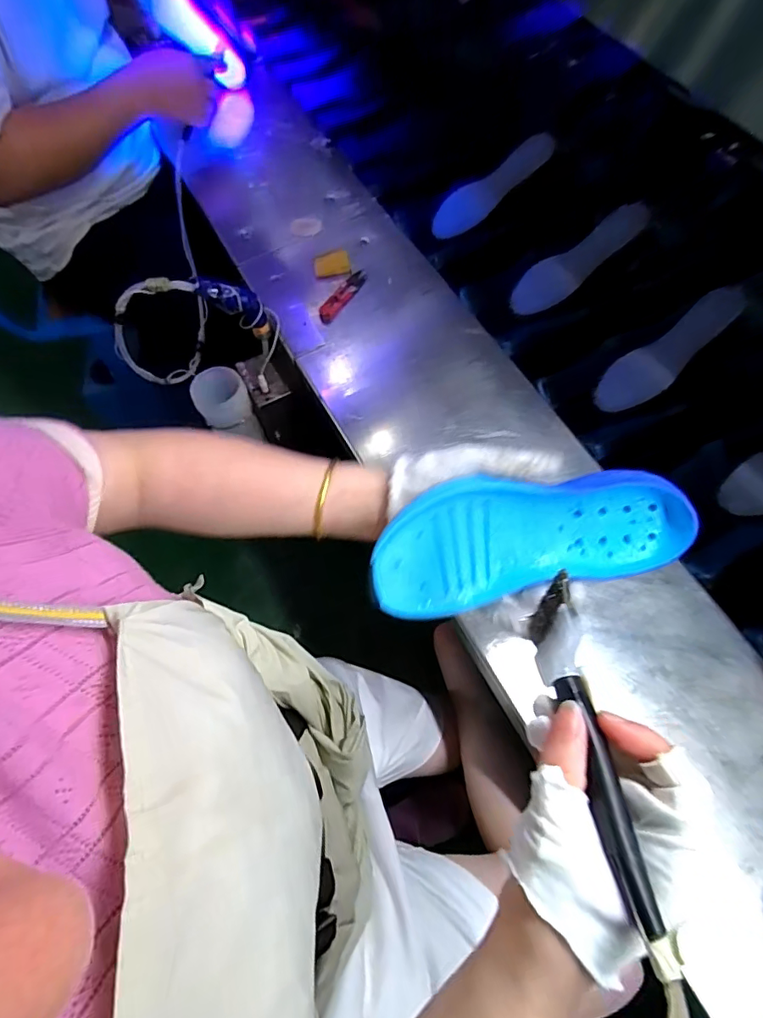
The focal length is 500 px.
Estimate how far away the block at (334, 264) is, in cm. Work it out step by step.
Opposite edges: (313, 269), (350, 261)
Real size parallel to the image plane ≈ 5.3 cm
Size in pixels = √((350 - 313)² + (269 - 261)²) = 38 px
Depth = focal length · real size / size in pixels = 500 · 5.3 / 38 = 69.7 cm
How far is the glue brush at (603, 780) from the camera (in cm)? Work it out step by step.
Opposite edges: (544, 594), (670, 1017)
Real size parallel to the image plane ≈ 20.7 cm
Size in pixels = √((670 - 544)² + (1017 - 594)²) = 441 px
Depth = focal length · real size / size in pixels = 500 · 20.7 / 441 = 23.5 cm
